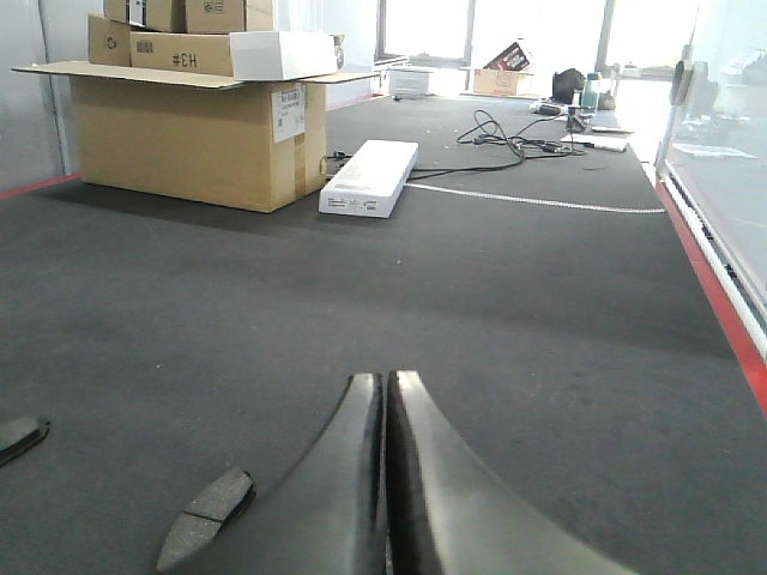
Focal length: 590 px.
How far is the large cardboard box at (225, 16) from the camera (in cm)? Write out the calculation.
True span: about 16.8 cm
Edges: (186, 16), (276, 16)
Apparent span = 276 - 186 = 90 px
Depth = focal length * true span / apparent span = 590 * 16.8 / 90 = 110.1 cm
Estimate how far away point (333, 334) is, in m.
0.711
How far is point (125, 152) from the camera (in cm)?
121.1
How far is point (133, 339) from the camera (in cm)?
68.0
